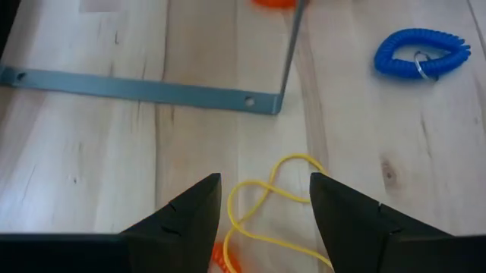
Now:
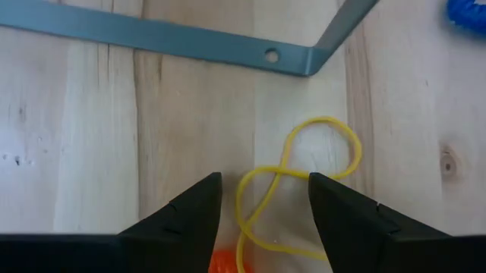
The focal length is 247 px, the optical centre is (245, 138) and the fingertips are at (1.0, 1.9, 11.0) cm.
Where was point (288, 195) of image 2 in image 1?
[269, 203]
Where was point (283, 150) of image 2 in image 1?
[261, 169]
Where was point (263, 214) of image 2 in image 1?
[252, 218]
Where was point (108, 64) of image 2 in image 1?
[138, 114]
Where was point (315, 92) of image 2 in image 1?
[282, 124]
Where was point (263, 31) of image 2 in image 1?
[243, 85]
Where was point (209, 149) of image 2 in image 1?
[206, 169]
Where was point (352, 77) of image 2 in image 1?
[309, 113]
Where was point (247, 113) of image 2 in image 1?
[233, 142]
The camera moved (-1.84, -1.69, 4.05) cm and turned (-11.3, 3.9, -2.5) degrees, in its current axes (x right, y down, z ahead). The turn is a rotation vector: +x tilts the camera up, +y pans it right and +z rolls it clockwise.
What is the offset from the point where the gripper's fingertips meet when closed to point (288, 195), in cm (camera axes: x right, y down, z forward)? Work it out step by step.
Match in image 1: (269, 203)
Lens distortion: small
Without the rotation = (269, 203) rotated by (11.3, -3.9, 2.5) degrees = (250, 153)
Shift in y = 153 - 195 = -42 px
Pixels from centre = 153 - 138 = 15 px
Depth = (focal length * move down - pixels from centre * move ahead) / shift = (247 * (-1.69) - 15 * 4.05) / (-42) = (-417.43 - 60.75) / (-42) = -478.18 / (-42) = 11.4 cm
Right of the camera = (x - centre x) * depth / focal length = (288 - 245) * 11.4 / 247 = 2.0 cm
Down from the camera = (y - centre y) * depth / focal length = (195 - 138) * 11.4 / 247 = 2.6 cm
From the fingertips = (right, down, depth) - fingertips = (2.0, 2.6, 11.4) - (1.0, 1.9, 11.0) = (1.0, 0.7, 0.4) cm
Between the fingers? yes
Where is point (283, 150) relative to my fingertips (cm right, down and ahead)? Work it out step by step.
Match in image 1: (261, 169)
Lens distortion: small
Without the rotation = (261, 169) rotated by (11.3, -3.9, 2.5) degrees = (244, 120)
Shift in x = 244 - 283 = -39 px
Pixels from centre = 244 - 245 = -1 px
Depth = (focal length * move right - pixels from centre * move ahead) / shift = (247 * (-1.84) - (-1) * 4.05) / (-39) = (-454.48 - (-4.05)) / (-39) = -450.43 / (-39) = 11.5 cm
Right of the camera = (x - centre x) * depth / focal length = (283 - 245) * 11.5 / 247 = 1.8 cm
Down from the camera = (y - centre y) * depth / focal length = (150 - 138) * 11.5 / 247 = 0.6 cm
From the fingertips = (right, down, depth) - fingertips = (1.8, 0.6, 11.5) - (1.0, 1.9, 11.0) = (0.8, -1.3, 0.5) cm
Between the fingers? maybe
